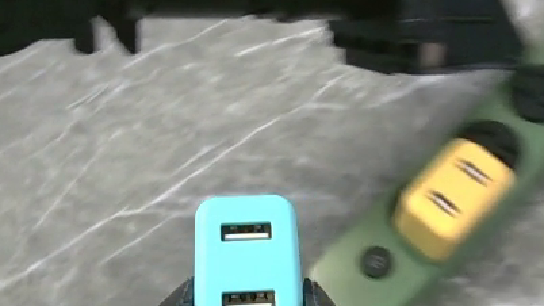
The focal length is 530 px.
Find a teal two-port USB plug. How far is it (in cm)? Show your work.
Pixel: (248, 285)
Edge pixels: (193, 291), (301, 288)
Span in pixels = √((301 − 193)² + (291 − 288)²) = 108 px
True span ≈ 2.5 cm
Distance = focal length × true span ÷ span in pixels = 530 × 2.5 ÷ 108 = 12.3 cm
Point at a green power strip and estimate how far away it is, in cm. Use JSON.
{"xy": [541, 144], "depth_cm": 25.5}
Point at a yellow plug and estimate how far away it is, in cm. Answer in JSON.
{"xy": [448, 198], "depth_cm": 22.6}
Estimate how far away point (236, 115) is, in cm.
37.5
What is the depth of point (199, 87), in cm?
39.9
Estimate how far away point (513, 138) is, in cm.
24.9
